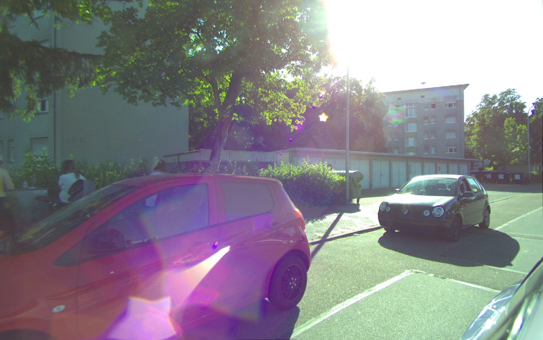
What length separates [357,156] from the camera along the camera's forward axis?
21266mm

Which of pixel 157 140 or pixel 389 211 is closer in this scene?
pixel 389 211

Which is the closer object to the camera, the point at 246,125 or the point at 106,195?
the point at 106,195

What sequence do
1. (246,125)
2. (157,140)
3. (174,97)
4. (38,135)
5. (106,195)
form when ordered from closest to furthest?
(106,195) → (174,97) → (38,135) → (157,140) → (246,125)

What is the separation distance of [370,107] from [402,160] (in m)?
19.5

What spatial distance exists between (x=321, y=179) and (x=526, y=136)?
3798cm

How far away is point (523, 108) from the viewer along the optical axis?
46.5 metres

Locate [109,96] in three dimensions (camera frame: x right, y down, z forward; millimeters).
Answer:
(-10031, -4257, 17807)

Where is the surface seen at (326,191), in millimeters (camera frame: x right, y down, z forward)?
(2299, 925, 11035)

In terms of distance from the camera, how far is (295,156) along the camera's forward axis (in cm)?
1737

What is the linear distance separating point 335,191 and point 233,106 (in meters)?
5.17

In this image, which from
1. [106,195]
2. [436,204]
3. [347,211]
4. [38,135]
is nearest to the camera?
[106,195]

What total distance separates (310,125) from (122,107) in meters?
20.4

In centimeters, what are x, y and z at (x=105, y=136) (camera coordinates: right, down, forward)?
(-1012, -181, 1746)

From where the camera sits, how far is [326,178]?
1081 centimetres

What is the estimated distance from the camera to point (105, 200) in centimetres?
223

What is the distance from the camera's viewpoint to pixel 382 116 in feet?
165

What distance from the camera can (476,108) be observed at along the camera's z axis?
183 feet

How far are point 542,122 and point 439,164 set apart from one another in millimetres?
22631

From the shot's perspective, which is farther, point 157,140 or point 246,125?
point 246,125

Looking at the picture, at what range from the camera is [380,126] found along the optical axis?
168 feet

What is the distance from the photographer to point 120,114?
1848 centimetres

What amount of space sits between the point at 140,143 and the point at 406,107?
50.0 meters
